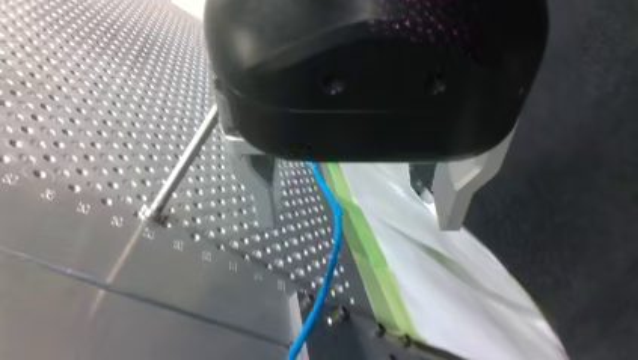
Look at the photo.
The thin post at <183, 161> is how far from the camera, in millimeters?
Around 296 mm.
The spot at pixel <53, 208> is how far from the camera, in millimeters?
Around 261 mm.
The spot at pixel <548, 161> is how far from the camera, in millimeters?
Around 780 mm.
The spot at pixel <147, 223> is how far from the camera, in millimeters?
Around 298 mm.
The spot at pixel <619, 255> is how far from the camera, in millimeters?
Around 663 mm.
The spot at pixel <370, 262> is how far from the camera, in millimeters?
Around 457 mm.
